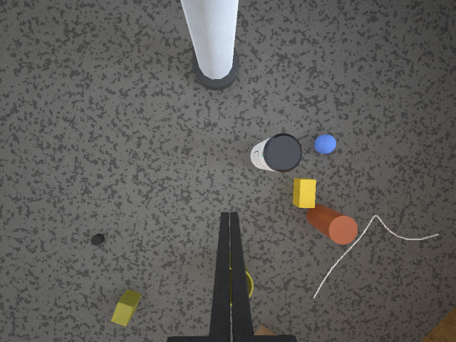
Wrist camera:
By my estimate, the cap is 14.8 inches from the camera.
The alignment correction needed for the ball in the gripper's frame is 7.0 inches to the right and 1.9 inches up.
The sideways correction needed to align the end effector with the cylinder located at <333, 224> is 6.7 inches to the right.
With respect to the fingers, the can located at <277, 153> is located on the right.
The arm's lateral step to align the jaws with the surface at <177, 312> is 4.2 inches to the left.
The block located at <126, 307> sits 14.2 inches from the gripper's fingertips.
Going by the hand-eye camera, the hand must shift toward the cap down.
